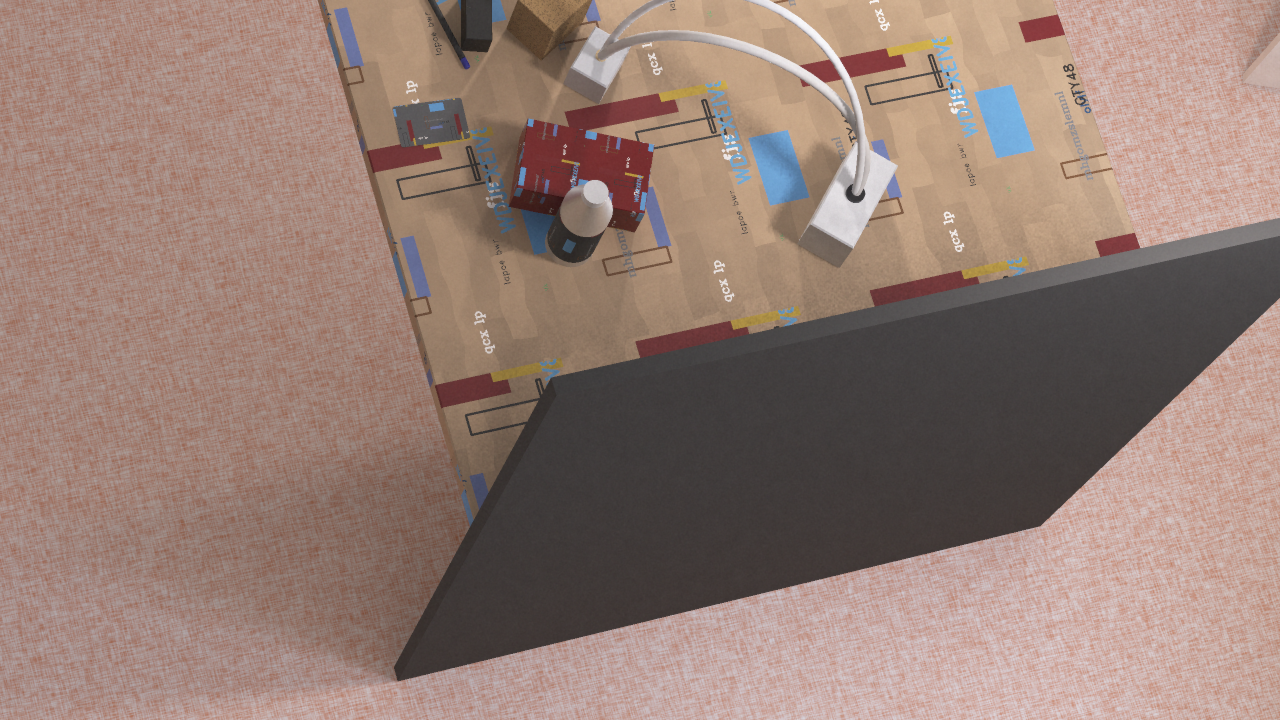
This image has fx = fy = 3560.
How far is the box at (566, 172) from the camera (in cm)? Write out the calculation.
Real size ≈ 16.1 cm
Endpoints: (516, 162), (647, 189)
Apparent size = √((647 − 516)² + (189 − 162)²) = 134 px
Depth = focal length × real size / apparent size = 3560 × 16.1 / 134 = 427.7 cm
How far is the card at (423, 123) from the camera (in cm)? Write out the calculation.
Real size ≈ 8.4 cm
Endpoints: (397, 127), (465, 117)
Apparent size = √((465 − 397)² + (127 − 117)²) = 69 px
Depth = focal length × real size / apparent size = 3560 × 8.4 / 69 = 433.4 cm
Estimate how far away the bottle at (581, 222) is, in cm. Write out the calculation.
Real size ≈ 5.7 cm
Endpoints: (558, 211), (602, 233)
Apparent size = √((602 − 558)² + (233 − 211)²) = 49 px
Depth = focal length × real size / apparent size = 3560 × 5.7 / 49 = 414.1 cm
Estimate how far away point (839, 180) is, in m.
4.31
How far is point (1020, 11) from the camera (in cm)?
452.4
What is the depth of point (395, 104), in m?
4.30
